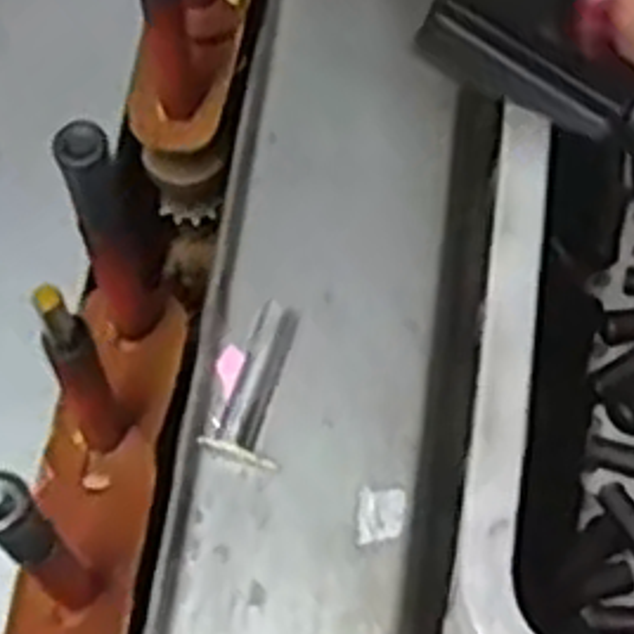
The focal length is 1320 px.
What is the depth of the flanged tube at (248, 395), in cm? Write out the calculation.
Edge pixels: (272, 301), (247, 466)
Physical size ≈ 6.9 cm
Size in the image = √((272 − 247)² + (466 − 301)²) = 167 px
Distance from the camera = focal length × physical size ÷ size in the image = 1320 × 6.9 ÷ 167 = 54.5 cm
